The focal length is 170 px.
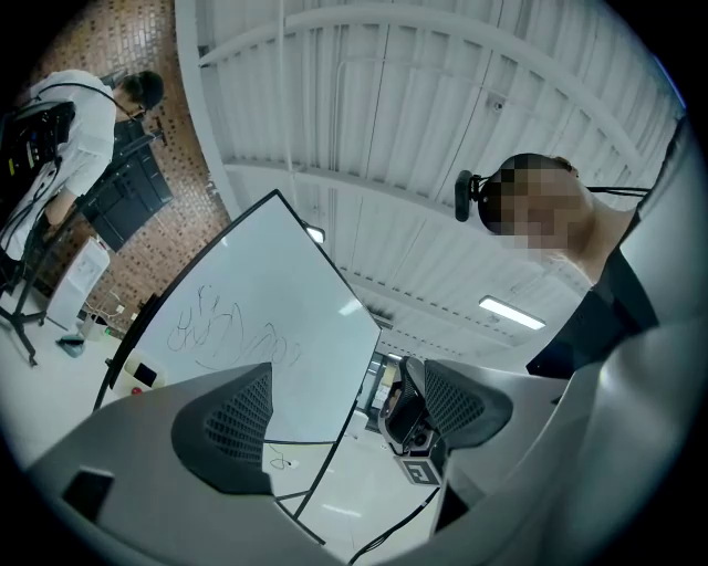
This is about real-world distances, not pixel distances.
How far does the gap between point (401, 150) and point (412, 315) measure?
297.3 cm

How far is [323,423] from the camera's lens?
0.768m

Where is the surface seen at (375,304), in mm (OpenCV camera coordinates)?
(563, 572, 3621)

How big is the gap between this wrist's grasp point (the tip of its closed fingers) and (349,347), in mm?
950

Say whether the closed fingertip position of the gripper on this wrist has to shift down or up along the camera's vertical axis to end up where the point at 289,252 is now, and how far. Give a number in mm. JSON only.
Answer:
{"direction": "up", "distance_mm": 165}

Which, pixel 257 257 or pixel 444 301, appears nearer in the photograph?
pixel 257 257

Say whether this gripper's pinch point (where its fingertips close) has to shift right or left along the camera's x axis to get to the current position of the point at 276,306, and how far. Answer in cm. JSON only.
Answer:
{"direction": "left", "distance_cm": 30.1}

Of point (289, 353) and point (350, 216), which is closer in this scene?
point (289, 353)

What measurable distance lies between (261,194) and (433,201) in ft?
7.932

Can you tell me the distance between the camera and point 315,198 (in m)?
2.072

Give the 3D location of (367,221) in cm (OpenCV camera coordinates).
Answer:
(22.8, -73.7, 206.9)

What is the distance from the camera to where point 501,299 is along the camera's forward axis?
2074 millimetres

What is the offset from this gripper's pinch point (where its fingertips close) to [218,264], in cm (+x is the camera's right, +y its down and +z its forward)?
(-43.5, -9.9, 34.9)

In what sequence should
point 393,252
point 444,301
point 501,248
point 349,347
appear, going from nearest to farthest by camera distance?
point 349,347, point 501,248, point 393,252, point 444,301

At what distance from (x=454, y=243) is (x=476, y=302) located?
131.0cm

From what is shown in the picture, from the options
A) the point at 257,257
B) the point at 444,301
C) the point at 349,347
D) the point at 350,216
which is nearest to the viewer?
the point at 257,257

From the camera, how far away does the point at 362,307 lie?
1.109 metres

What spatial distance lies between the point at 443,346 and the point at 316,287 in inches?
178.26

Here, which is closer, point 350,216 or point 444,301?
point 350,216

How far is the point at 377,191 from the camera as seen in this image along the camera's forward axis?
1497mm

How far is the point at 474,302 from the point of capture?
2362 mm

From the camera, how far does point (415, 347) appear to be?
4.790 metres

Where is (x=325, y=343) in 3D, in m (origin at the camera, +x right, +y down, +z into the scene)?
(-0.127, 0.338, 0.832)

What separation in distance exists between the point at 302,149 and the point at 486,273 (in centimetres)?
275.0

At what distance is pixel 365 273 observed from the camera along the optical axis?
9.707 ft

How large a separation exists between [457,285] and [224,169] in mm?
3925

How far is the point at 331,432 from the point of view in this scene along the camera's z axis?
0.811 metres
